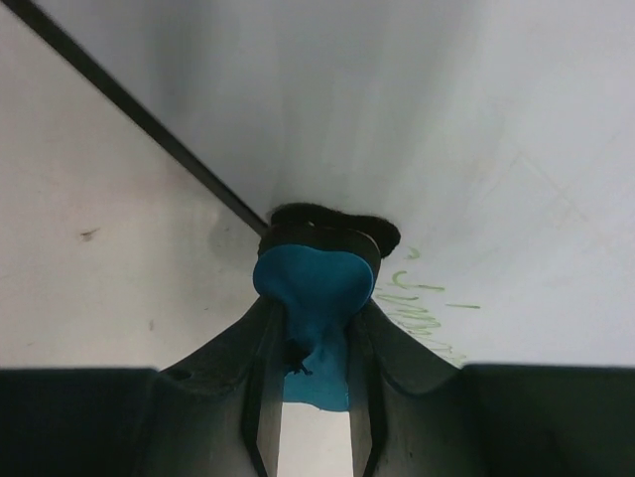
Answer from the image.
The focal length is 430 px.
The blue-and-black eraser at pixel (316, 284) has a depth from the camera of 12 cm.
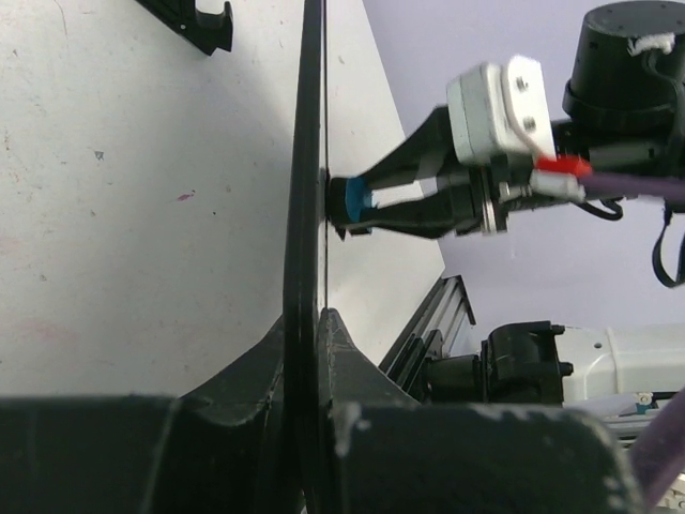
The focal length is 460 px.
Point (383, 293) has a depth from the camera of 50 cm.
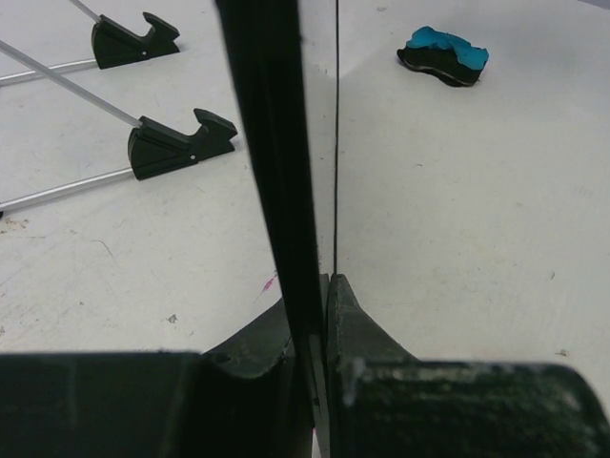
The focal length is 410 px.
The whiteboard at pixel (490, 210) has a depth from the camera of 27 cm.
